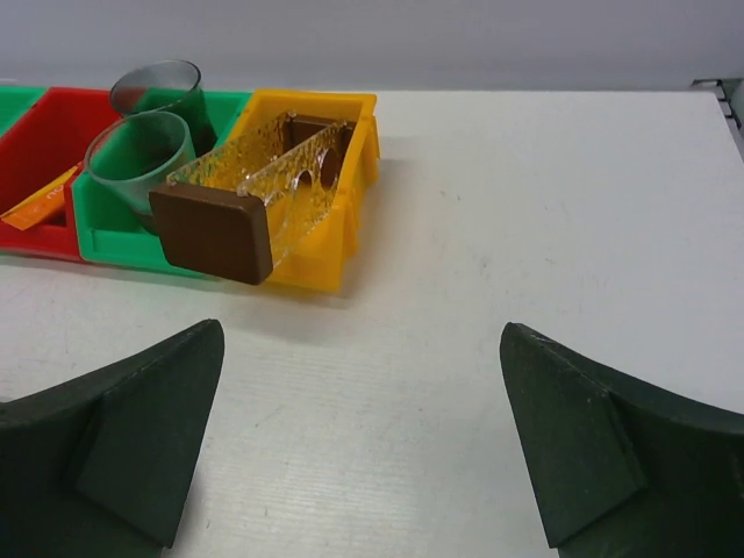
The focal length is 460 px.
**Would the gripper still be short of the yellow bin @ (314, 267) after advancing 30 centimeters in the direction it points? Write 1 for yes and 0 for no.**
0

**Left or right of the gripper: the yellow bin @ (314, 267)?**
left

